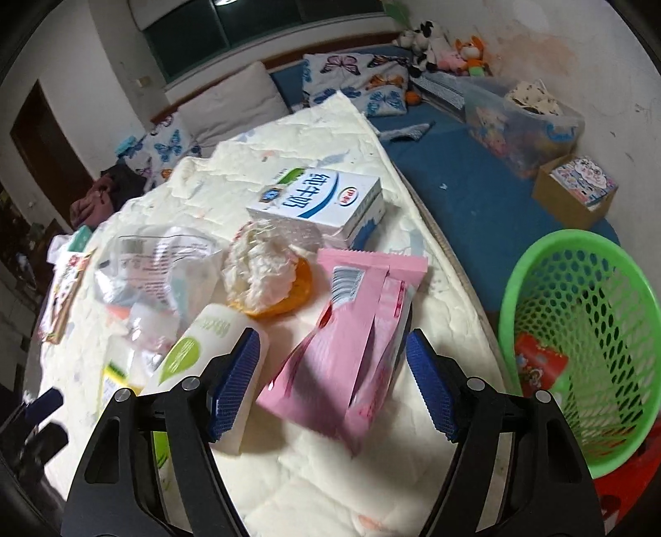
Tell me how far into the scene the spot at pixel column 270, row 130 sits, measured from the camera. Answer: 41.5cm
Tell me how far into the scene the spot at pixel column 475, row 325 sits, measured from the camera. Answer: 14.8cm
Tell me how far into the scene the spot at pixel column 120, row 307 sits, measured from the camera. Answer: 15.6cm
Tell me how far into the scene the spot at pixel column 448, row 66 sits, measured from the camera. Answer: 87.0cm
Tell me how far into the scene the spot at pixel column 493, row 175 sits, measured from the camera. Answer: 65.1cm
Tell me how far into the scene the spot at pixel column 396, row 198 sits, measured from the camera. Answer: 23.9cm
